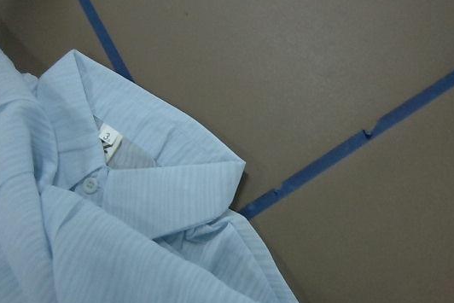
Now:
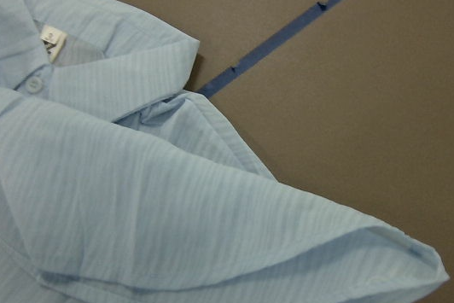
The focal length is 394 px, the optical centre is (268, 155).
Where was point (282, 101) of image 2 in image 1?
[322, 233]
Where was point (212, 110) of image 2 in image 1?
[252, 238]
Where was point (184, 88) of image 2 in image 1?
[228, 208]
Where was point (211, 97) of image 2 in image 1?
[252, 219]
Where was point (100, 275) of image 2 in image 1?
out of view
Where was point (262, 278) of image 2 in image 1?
out of view
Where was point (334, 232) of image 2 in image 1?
out of view
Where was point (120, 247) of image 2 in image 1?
out of view
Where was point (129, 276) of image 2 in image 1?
out of view
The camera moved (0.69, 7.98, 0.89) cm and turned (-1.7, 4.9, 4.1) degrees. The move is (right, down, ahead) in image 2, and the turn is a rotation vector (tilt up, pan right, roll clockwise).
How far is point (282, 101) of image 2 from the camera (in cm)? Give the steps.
In image 1: (322, 233)
Lens distortion: small
Corrected for the turn = (322, 233) rotated by (1.7, -4.9, -4.1) degrees = (293, 218)
Shift in y = 218 − 101 = 117 px
Pixels from centre = 218 − 155 = 63 px
Depth = (focal length × move down − pixels from centre × move ahead) ÷ shift = (394 × 7.98 − 63 × 0.89) ÷ 117 = (3144.12 − 56.07) ÷ 117 = 3088.05 ÷ 117 = 26.4 cm
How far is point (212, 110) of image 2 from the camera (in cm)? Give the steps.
In image 1: (252, 238)
Lens distortion: small
Corrected for the turn = (252, 238) rotated by (1.7, -4.9, -4.1) degrees = (224, 229)
Shift in y = 229 − 110 = 119 px
Pixels from centre = 229 − 155 = 74 px
Depth = (focal length × move down − pixels from centre × move ahead) ÷ shift = (394 × 7.98 − 74 × 0.89) ÷ 119 = (3144.12 − 65.86) ÷ 119 = 3078.26 ÷ 119 = 25.9 cm
